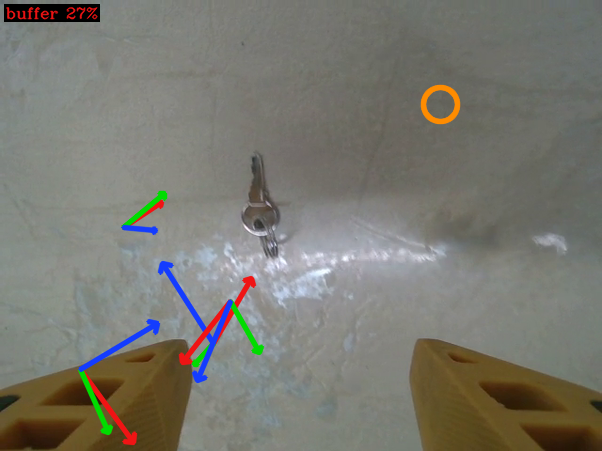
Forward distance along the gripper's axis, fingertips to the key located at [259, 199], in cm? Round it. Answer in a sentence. It's 6 cm.
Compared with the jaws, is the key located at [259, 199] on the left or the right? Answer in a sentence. That's left.
